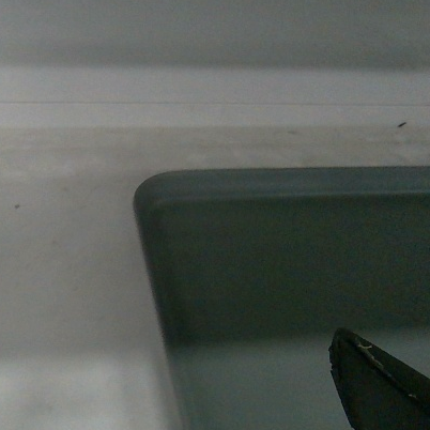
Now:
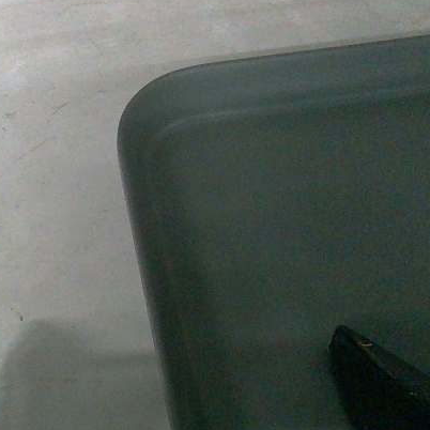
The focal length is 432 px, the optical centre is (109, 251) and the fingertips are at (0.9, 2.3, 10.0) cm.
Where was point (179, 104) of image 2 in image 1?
[166, 190]
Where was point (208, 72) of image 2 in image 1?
[183, 175]
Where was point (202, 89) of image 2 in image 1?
[180, 183]
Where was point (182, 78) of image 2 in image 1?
[168, 176]
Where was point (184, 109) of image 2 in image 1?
[169, 193]
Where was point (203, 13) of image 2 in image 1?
[182, 145]
